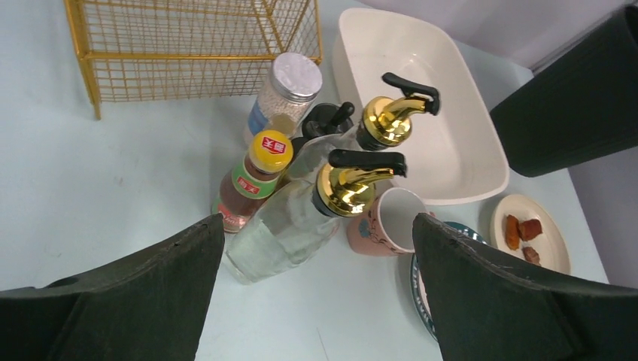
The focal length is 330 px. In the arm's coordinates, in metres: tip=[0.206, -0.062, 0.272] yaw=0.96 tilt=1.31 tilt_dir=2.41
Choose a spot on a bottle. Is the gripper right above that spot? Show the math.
Bottle: pixel (291, 227)
Where the gripper would land: (228, 282)
Error right in the picture ≈ 0.013 m
Error up in the picture ≈ 0.019 m
Picture right, in the arm's axes = (cos(yaw), sin(yaw)) = (cos(0.96), sin(0.96)) = (0.574, 0.819)
Picture up, in the arm's axes = (-sin(yaw), cos(yaw)) = (-0.819, 0.574)
Move = error right × picture right + error up × picture up = 0.013 × (0.574, 0.819) + 0.019 × (-0.819, 0.574) = (-0.008, 0.022) m
New position = tip + move = (0.206, -0.062) + (-0.008, 0.022) = (0.198, -0.040) m
Length of the move = √((-0.008)² + 0.022²) = 0.023 m
Lined up (within 0.02 m)? 0.023 ≥ 0.02, so no
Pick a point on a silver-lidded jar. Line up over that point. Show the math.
Silver-lidded jar: pixel (293, 82)
Where the gripper would land: (228, 282)
Error right in the picture ≈ 0.025 m
Error up in the picture ≈ 0.186 m
Picture right, in the arm's axes = (cos(yaw), sin(yaw)) = (cos(0.96), sin(0.96)) = (0.574, 0.819)
Picture up, in the arm's axes = (-sin(yaw), cos(yaw)) = (-0.819, 0.574)
Move = error right × picture right + error up × picture up = 0.025 × (0.574, 0.819) + 0.186 × (-0.819, 0.574) = (-0.138, 0.127) m
New position = tip + move = (0.206, -0.062) + (-0.138, 0.127) = (0.068, 0.065) m
Length of the move = √((-0.138)² + 0.127²) = 0.188 m
Lined up to begin with (within 0.02 m)? 0.188 ≥ 0.02, so no
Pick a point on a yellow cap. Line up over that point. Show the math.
Yellow cap: pixel (271, 147)
Where the gripper would land: (228, 282)
Error right in the picture ≈ -0.004 m
Error up in the picture ≈ 0.081 m
Picture right, in the arm's axes = (cos(yaw), sin(yaw)) = (cos(0.96), sin(0.96)) = (0.574, 0.819)
Picture up, in the arm's axes = (-sin(yaw), cos(yaw)) = (-0.819, 0.574)
Move = error right × picture right + error up × picture up = -0.004 × (0.574, 0.819) + 0.081 × (-0.819, 0.574) = (-0.069, 0.043) m
New position = tip + move = (0.206, -0.062) + (-0.069, 0.043) = (0.137, -0.019) m
Length of the move = √((-0.069)² + 0.043²) = 0.081 m
Lined up to begin with (within 0.02 m)? 0.081 ≥ 0.02, so no
